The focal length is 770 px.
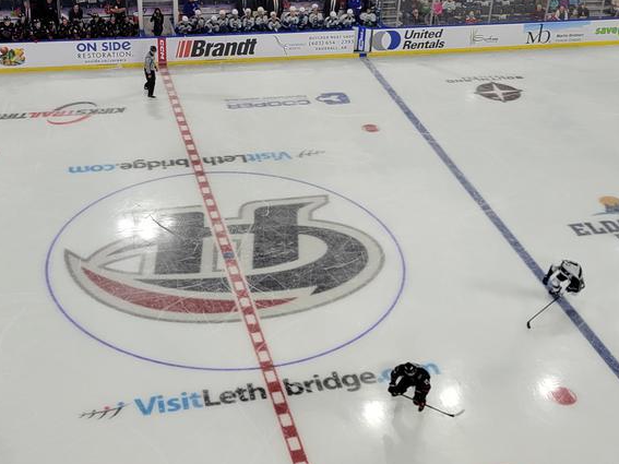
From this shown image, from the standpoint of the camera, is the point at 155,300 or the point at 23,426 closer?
the point at 23,426

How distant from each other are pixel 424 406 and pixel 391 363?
993mm

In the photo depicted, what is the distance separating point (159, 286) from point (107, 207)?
2.62m

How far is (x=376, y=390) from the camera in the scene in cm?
983

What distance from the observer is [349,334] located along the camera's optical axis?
10.8m

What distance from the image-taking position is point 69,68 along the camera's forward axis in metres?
19.6

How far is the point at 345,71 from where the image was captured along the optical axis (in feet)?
67.1

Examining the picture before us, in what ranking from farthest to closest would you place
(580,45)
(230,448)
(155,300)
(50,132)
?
1. (580,45)
2. (50,132)
3. (155,300)
4. (230,448)

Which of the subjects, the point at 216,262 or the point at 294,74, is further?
the point at 294,74

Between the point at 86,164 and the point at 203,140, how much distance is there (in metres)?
2.50

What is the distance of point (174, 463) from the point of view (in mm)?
8679

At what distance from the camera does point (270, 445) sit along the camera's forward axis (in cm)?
898

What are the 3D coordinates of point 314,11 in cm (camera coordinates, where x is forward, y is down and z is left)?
(2161, -614, -15)

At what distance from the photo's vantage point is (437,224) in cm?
1347

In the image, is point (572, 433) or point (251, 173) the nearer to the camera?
point (572, 433)

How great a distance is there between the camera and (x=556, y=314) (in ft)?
37.4

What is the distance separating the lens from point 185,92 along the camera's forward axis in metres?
18.6

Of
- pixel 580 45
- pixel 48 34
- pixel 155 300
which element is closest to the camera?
pixel 155 300

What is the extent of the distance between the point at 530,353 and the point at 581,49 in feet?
49.1

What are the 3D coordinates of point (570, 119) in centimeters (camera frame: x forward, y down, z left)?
(1804, -262, -607)

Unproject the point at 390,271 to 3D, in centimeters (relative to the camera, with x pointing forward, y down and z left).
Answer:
(1211, 61, -126)

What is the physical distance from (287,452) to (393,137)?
30.5 ft

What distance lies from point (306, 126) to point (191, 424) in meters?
9.21
